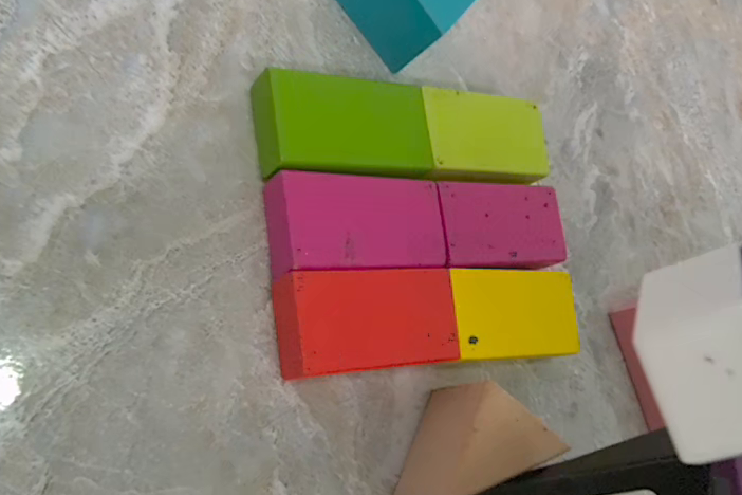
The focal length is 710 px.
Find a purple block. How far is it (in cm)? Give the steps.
Location: (341, 223)
Edge pixels: (350, 175), (358, 267)
Size in pixels = sqrt((358 - 350)^2 + (267 - 175)^2) = 92 px
True size: about 2.8 cm
Depth = focal length * true size / size in pixels = 710 * 2.8 / 92 = 21.6 cm
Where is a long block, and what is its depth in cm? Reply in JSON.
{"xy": [355, 319], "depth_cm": 21.7}
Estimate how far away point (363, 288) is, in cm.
22.0
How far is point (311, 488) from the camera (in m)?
0.214
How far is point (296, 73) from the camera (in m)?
0.223
